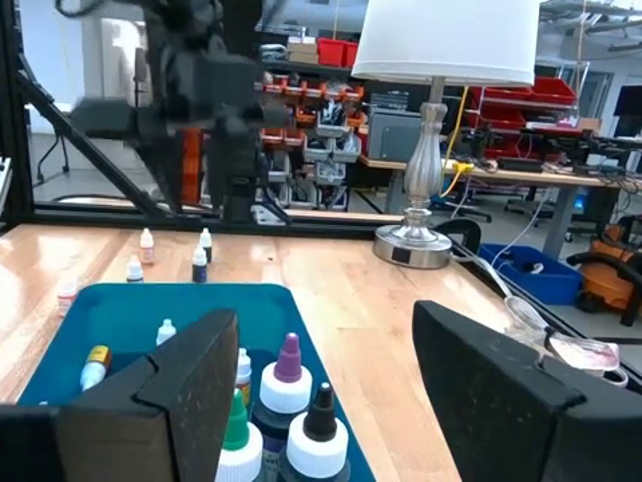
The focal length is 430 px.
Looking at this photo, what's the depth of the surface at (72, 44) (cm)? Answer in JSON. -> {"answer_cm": 408.3}
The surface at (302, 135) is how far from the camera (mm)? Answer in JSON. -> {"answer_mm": 2274}
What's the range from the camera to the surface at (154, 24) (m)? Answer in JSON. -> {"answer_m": 0.342}
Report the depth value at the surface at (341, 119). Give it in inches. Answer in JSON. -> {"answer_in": 90.2}
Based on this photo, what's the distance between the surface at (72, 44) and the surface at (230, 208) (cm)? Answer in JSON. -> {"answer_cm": 446.7}
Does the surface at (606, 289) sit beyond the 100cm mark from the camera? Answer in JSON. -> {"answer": true}
